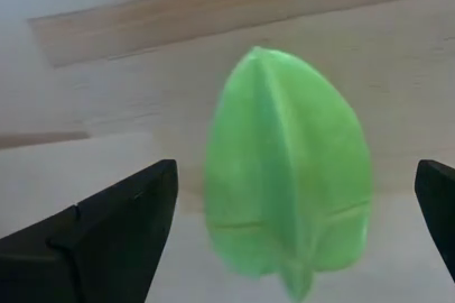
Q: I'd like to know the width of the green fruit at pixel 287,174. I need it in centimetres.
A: 4.8 centimetres
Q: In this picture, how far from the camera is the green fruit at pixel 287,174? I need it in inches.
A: 3.8 inches
